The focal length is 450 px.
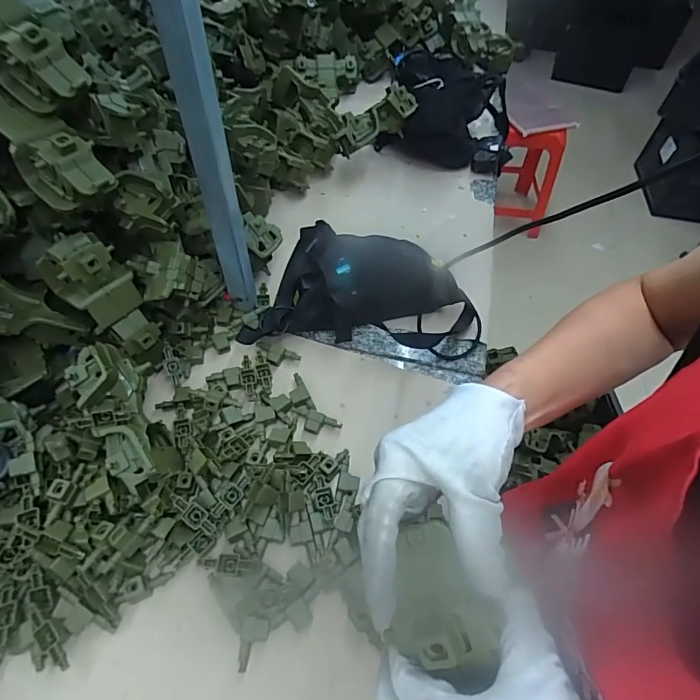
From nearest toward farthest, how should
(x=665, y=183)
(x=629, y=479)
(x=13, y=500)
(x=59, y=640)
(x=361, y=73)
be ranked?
(x=629, y=479) → (x=59, y=640) → (x=13, y=500) → (x=361, y=73) → (x=665, y=183)

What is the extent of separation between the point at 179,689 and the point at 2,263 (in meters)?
0.531

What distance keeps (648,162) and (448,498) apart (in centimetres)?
236.7

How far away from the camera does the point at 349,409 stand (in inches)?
23.95

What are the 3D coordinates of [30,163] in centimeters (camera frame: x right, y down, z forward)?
(-34.8, -20.3, 49.5)

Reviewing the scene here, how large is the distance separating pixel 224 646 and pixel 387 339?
0.429m

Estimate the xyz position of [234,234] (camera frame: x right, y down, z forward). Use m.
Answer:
(-0.145, -0.144, 0.568)

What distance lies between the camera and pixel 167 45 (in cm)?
40.1

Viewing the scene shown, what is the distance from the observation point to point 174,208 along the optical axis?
0.573m

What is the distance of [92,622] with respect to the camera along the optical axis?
0.445 m

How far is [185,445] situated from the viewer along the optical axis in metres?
0.539

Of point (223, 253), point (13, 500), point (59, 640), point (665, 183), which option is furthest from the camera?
point (665, 183)

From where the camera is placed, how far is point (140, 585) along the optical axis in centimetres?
45.7

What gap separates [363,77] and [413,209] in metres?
0.475

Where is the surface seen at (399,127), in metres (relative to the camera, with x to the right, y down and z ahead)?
(0.099, -0.440, 0.900)

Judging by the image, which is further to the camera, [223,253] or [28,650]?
[223,253]

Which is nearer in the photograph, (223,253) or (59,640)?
(59,640)

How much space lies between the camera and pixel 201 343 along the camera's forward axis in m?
0.639

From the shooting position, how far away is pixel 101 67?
0.731 meters

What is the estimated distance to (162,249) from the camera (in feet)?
1.866

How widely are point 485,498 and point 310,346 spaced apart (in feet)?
1.443

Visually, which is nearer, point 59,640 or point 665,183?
point 59,640

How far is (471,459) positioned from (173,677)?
37.9 centimetres
